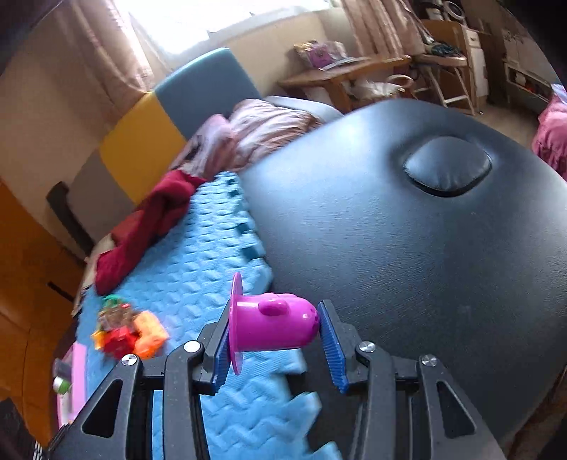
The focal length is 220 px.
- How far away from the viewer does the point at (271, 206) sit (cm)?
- 29.4 centimetres, roughly.
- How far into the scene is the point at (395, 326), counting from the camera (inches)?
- About 5.8 inches from the camera.
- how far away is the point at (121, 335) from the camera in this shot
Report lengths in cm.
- The camera is 17.4 centimetres from the point at (121, 335).
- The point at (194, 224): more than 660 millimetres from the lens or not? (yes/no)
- No.
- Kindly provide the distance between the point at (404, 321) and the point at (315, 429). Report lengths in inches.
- The distance is about 4.3 inches.
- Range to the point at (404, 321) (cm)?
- About 14.6 centimetres.
